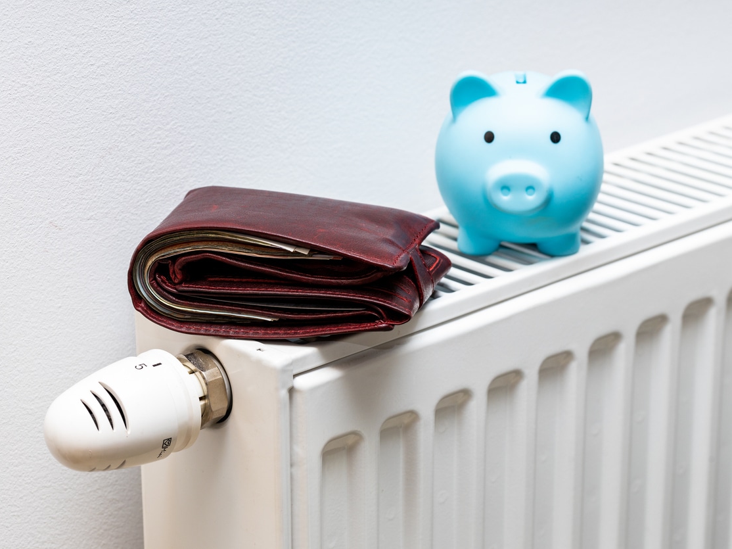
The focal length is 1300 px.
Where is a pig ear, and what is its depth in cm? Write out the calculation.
Pixel: (571, 91)
Opposite edges: (554, 78), (591, 105)
Size in the image = sqrt((591 - 554)^2 + (105 - 78)^2) = 46 px
Actual size ≈ 1.8 cm
Depth = focal length * actual size / size in the image = 1300 * 1.8 / 46 = 50.9 cm
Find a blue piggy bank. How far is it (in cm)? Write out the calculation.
Pixel: (520, 160)
Opposite edges: (515, 240), (525, 73)
Size in the image = sqrt((525 - 515)^2 + (240 - 73)^2) = 167 px
Actual size ≈ 6.6 cm
Depth = focal length * actual size / size in the image = 1300 * 6.6 / 167 = 51.4 cm
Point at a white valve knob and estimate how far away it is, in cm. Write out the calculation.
Pixel: (136, 409)
Opposite edges: (46, 442), (227, 379)
Size in the image = sqrt((227 - 46)^2 + (442 - 379)^2) = 192 px
Actual size ≈ 6.9 cm
Depth = focal length * actual size / size in the image = 1300 * 6.9 / 192 = 46.7 cm
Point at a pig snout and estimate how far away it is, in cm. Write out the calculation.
Pixel: (518, 187)
Opposite edges: (485, 182), (550, 191)
Size in the image = sqrt((550 - 485)^2 + (191 - 182)^2) = 66 px
Actual size ≈ 2.5 cm
Depth = focal length * actual size / size in the image = 1300 * 2.5 / 66 = 49.2 cm
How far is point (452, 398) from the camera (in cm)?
52.1
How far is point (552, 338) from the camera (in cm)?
53.9
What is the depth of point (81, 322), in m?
0.543
